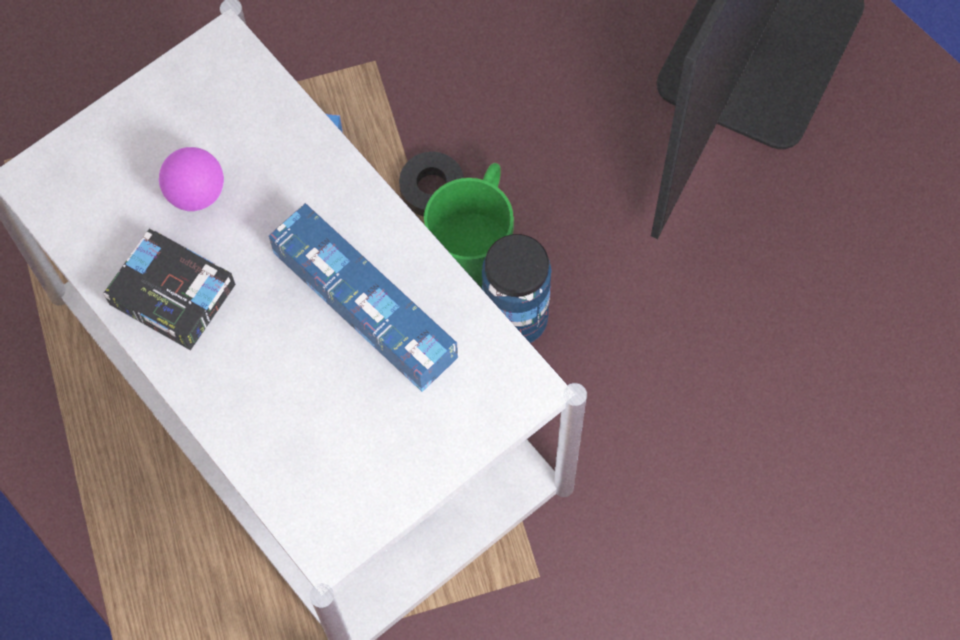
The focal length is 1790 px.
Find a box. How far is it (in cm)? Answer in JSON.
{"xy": [364, 297], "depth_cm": 152.1}
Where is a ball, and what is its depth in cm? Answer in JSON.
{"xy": [191, 179], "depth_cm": 154.8}
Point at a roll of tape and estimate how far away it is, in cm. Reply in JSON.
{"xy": [421, 170], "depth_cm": 190.6}
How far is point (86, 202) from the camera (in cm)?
160.0
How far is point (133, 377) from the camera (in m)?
1.826
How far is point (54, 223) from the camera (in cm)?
159.3
